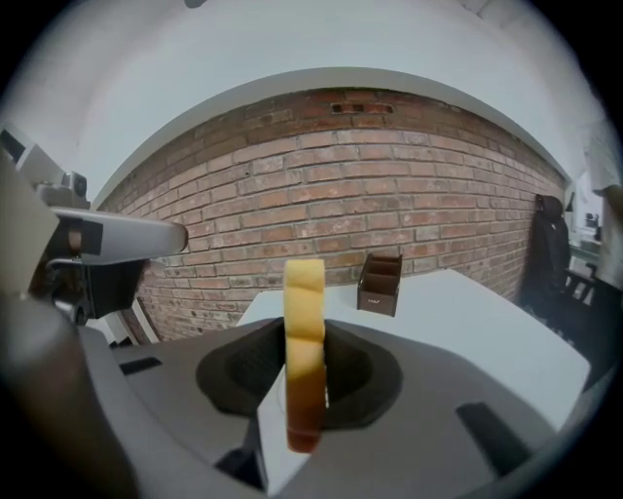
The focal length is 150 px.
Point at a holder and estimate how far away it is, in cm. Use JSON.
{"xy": [380, 284], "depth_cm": 35.1}
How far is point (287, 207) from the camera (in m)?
0.473
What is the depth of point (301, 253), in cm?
50.4
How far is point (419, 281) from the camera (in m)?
0.449
